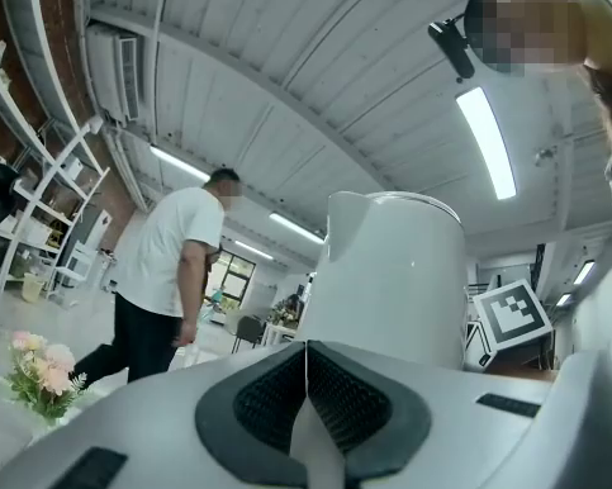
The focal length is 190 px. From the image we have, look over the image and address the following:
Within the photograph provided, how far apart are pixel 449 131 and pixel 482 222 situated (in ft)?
5.777

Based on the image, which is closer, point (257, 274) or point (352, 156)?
point (352, 156)

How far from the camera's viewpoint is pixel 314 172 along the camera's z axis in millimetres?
2713

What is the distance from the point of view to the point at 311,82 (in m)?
1.555

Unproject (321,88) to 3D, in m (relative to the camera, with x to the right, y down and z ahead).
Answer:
(0.143, -1.541, 1.581)

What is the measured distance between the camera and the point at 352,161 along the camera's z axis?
6.704ft

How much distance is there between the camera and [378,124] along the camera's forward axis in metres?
1.762

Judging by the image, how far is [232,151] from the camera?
8.932 ft

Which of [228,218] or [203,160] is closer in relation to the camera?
[203,160]

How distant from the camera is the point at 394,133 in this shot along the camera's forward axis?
1784 millimetres

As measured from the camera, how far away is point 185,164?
8.555 feet

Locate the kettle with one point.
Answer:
[390,279]

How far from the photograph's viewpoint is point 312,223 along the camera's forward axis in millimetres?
4031

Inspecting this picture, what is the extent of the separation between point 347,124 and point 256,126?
45.67 inches

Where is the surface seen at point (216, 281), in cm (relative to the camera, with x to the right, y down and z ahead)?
(-255.5, 105.7, 510.8)

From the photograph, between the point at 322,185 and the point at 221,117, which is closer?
the point at 221,117

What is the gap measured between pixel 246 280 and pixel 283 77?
498.6 centimetres

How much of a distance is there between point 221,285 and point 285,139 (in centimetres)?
435.0
